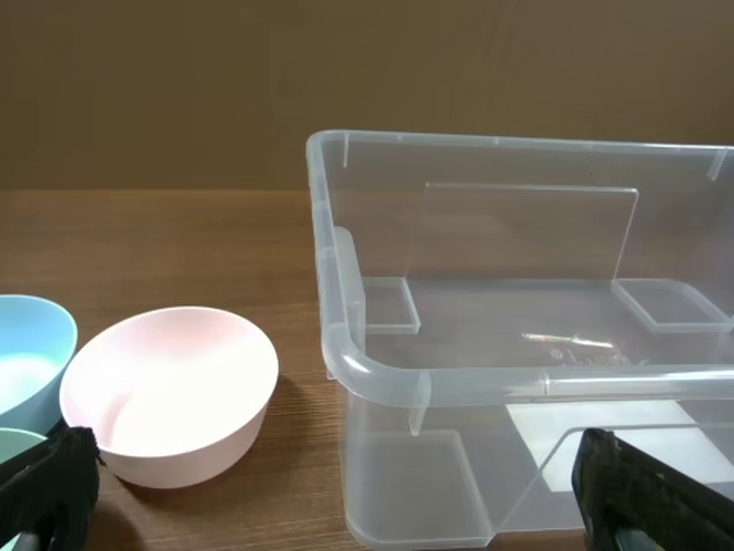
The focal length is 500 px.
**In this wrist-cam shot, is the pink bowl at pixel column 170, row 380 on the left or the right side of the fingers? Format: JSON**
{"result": "left"}

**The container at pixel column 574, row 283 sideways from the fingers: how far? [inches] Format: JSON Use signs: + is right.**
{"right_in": 8.7}

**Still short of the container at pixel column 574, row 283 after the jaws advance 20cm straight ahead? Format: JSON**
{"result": true}

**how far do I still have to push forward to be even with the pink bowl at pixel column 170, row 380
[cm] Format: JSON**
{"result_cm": 19.5}

